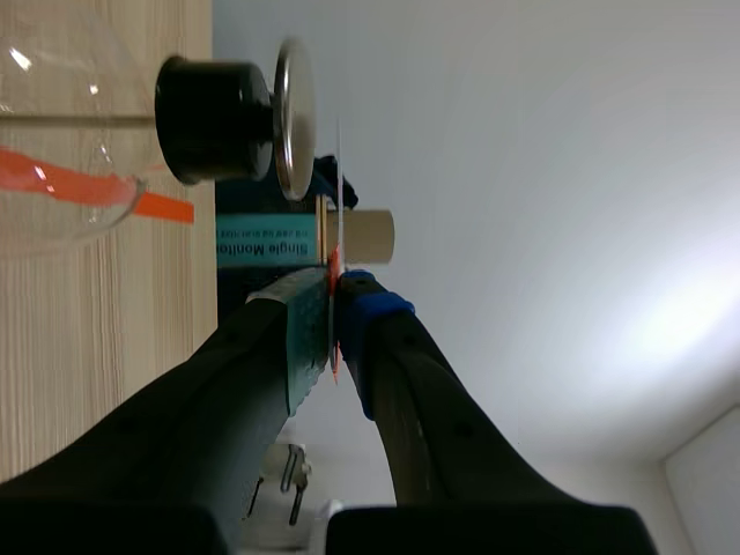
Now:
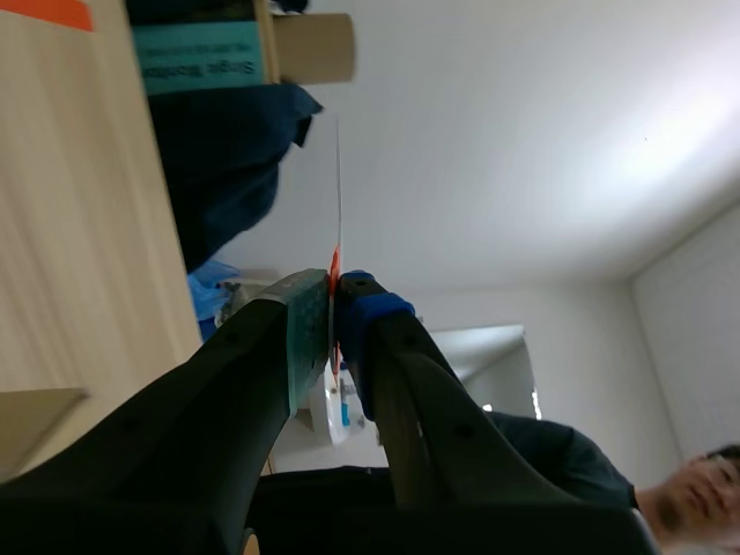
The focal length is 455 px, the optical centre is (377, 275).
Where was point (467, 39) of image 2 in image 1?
[487, 227]
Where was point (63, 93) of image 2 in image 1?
[162, 270]
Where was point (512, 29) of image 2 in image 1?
[527, 220]
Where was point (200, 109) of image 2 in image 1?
[258, 281]
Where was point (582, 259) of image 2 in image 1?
[607, 436]
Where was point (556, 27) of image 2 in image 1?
[565, 220]
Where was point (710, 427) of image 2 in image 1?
out of view
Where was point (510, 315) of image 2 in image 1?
hidden
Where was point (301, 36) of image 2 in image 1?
[349, 226]
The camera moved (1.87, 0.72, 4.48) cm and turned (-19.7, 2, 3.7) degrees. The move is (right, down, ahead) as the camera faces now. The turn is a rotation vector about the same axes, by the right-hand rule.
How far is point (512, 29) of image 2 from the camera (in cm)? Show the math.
Match in image 1: (527, 220)
Lens distortion: small
Corrected for the turn = (527, 220) rotated by (19.7, -2, -3.7) degrees = (516, 38)
Disparity in y = 38 - 29 = 9 px, too small to triangulate
Depth by eye ≈ 103.9 cm
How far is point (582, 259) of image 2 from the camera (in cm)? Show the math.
Match in image 1: (607, 436)
Lens distortion: small
Corrected for the turn = (607, 436) rotated by (19.7, -2, -3.7) degrees = (580, 259)
Disparity in x = 580 - 582 = -2 px, too small to triangulate
Depth by eye ≈ 229.5 cm
